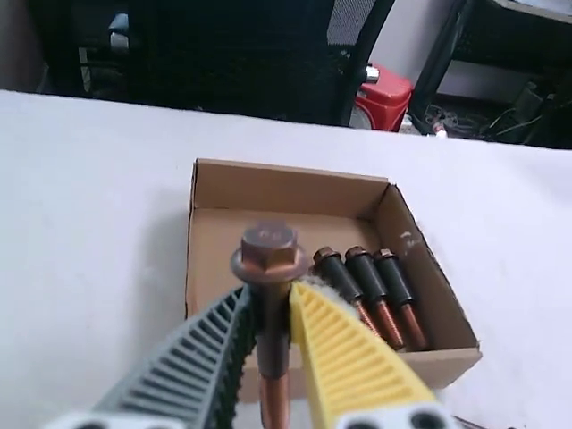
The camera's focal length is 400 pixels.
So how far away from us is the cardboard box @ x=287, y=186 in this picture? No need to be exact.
Around 0.31 m.
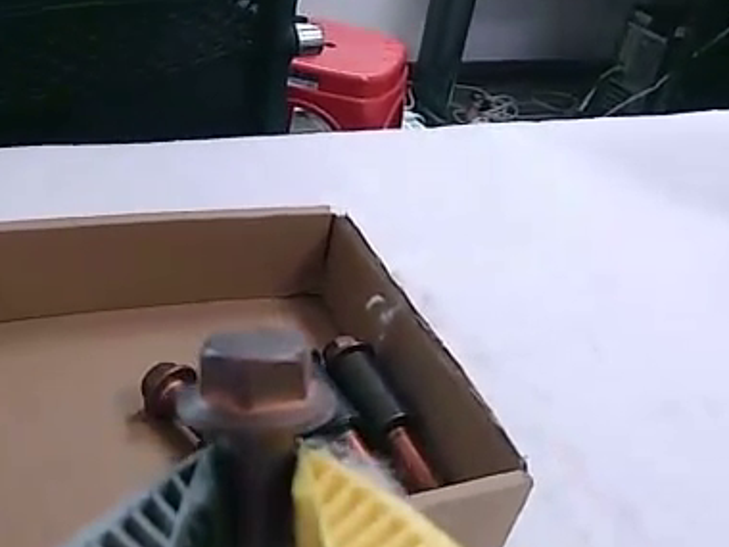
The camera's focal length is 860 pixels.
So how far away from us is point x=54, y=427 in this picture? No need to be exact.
Around 0.27 m.
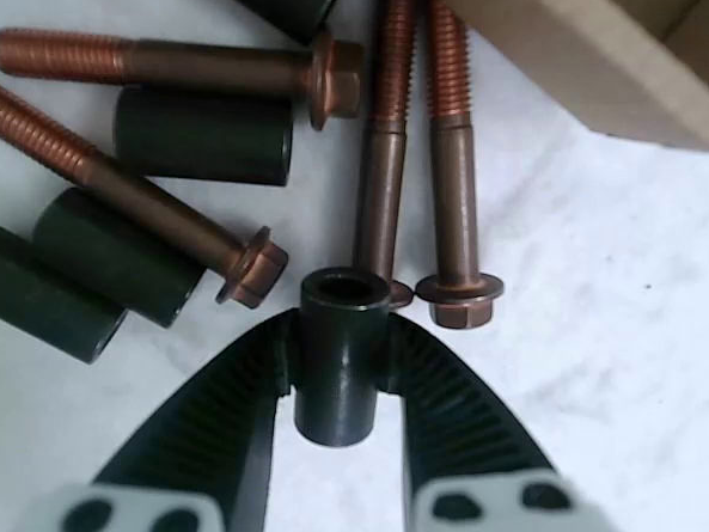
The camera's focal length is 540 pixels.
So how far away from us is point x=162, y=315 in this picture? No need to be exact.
Around 0.12 m.
